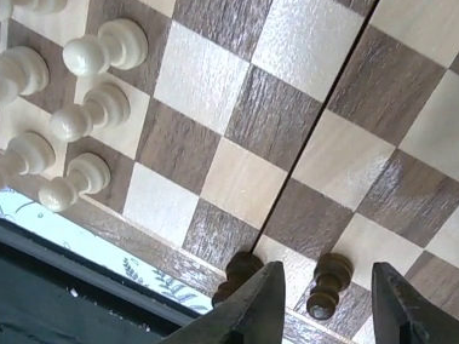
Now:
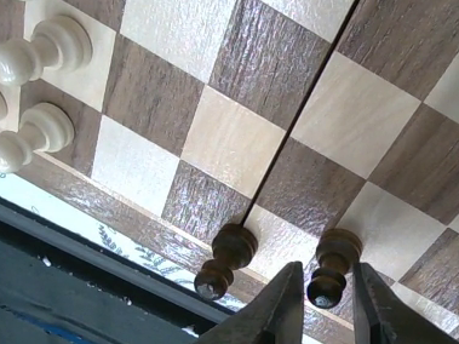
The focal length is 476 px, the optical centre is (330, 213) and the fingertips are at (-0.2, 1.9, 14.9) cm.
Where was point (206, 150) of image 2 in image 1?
[221, 190]
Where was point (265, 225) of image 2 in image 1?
[271, 252]
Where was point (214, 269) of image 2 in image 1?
[228, 289]
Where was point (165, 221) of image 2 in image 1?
[185, 250]
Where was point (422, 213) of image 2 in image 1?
[402, 239]
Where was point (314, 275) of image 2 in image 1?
[312, 292]
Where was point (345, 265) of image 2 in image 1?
[338, 284]
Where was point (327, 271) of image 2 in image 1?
[323, 288]
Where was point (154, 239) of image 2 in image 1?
[174, 267]
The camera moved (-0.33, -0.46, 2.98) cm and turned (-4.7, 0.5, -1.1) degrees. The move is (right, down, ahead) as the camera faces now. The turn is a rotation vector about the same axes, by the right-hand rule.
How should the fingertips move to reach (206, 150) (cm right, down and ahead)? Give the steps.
In image 1: (221, 190)
Lens distortion: small
Without the rotation = (221, 190) rotated by (4.7, -0.5, 1.1) degrees = (217, 148)
Disparity in x = 217 - 206 = 11 px
Pixels from centre = 217 - 330 = -113 px
Depth = (focal length * move right - pixels from centre * move ahead) / disparity = (476 * (-0.33) - (-113) * 2.98) / 11 = (-157.08 - (-336.74)) / 11 = 179.66 / 11 = 16.3 cm
Right of the camera = (x - centre x) * depth / focal length = (206 - 330) * 16.3 / 476 = -4.2 cm
Down from the camera = (y - centre y) * depth / focal length = (150 - 213) * 16.3 / 476 = -2.2 cm
Offset = (right, down, depth) - fingertips = (-4.2, -2.2, 16.3) - (-0.2, 1.9, 14.9) = (-4.0, -4.1, 1.4) cm
Between the fingers? no
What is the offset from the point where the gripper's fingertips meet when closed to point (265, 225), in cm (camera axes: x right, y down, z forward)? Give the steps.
In image 1: (271, 252)
Lens distortion: small
Without the rotation = (271, 252) rotated by (4.7, -0.5, 1.1) degrees = (267, 212)
Disparity in y = 212 - 225 = -13 px
Pixels from centre = 212 - 213 = -1 px
Depth = (focal length * move down - pixels from centre * move ahead) / disparity = (476 * (-0.46) - (-1) * 2.98) / (-13) = (-218.96 - (-2.98)) / (-13) = -215.98 / (-13) = 16.6 cm
Right of the camera = (x - centre x) * depth / focal length = (265 - 330) * 16.6 / 476 = -2.3 cm
Down from the camera = (y - centre y) * depth / focal length = (225 - 213) * 16.6 / 476 = 0.4 cm
Offset = (right, down, depth) - fingertips = (-2.3, 0.4, 16.6) - (-0.2, 1.9, 14.9) = (-2.1, -1.5, 1.7) cm
Between the fingers? no
